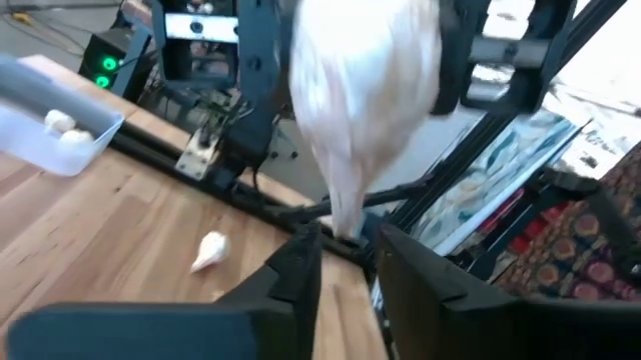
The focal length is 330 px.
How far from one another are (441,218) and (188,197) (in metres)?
2.26

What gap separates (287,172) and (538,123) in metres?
1.95

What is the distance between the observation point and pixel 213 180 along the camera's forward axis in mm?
598

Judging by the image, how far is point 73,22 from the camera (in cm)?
267.4

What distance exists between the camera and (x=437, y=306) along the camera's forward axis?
2.43 inches

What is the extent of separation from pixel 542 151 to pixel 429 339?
8.324 feet

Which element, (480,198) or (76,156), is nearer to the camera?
(76,156)

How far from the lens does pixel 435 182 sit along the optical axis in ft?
2.08

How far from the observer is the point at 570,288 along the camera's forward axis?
1.68 m

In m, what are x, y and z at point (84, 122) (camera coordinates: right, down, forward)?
(-0.378, -0.096, 0.509)

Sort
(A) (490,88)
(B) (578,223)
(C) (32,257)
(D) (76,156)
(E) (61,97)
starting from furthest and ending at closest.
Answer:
1. (B) (578,223)
2. (E) (61,97)
3. (D) (76,156)
4. (C) (32,257)
5. (A) (490,88)

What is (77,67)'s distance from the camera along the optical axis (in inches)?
87.23

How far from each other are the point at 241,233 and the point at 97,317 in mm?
556

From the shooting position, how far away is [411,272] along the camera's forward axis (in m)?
0.07

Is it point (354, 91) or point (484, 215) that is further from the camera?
point (484, 215)

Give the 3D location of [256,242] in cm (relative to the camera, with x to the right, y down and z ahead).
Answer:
(-11.7, 10.6, 57.7)

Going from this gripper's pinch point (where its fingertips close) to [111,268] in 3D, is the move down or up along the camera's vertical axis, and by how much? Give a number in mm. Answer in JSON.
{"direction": "down", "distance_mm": 82}

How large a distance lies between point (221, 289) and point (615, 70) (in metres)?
4.07

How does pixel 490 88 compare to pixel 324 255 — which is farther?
pixel 324 255

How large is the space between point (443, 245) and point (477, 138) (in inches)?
77.35

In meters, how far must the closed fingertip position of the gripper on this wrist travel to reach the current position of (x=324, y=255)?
0.58

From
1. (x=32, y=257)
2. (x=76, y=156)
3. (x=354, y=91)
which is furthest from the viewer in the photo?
(x=76, y=156)

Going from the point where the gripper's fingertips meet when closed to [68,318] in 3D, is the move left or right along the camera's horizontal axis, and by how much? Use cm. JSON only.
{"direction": "left", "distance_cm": 3.7}

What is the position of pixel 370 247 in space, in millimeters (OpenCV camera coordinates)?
(107, 146, 732)

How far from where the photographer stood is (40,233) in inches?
14.15

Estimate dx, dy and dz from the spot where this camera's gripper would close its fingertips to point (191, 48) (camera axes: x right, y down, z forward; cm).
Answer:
(-7.5, -8.6, 5.1)

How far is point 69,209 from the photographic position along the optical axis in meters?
0.41
